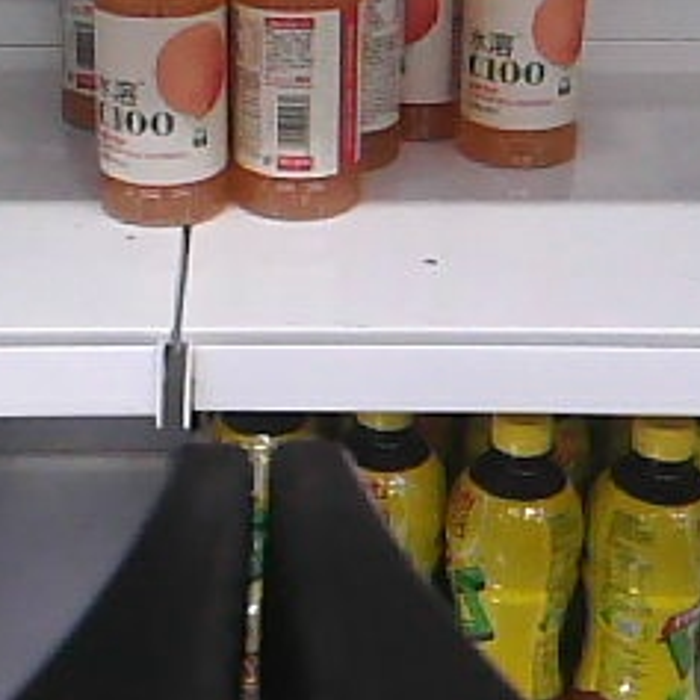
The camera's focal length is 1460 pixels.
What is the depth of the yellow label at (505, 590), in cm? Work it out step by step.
True size ≈ 5.9 cm
Edge pixels: (454, 585), (571, 598)
Size in pixels = √((571 - 454)² + (598 - 585)²) = 118 px
Depth = focal length × true size / size in pixels = 1460 × 5.9 / 118 = 73.0 cm
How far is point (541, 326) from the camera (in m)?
0.609
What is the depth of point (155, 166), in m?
0.689
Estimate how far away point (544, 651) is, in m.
0.743
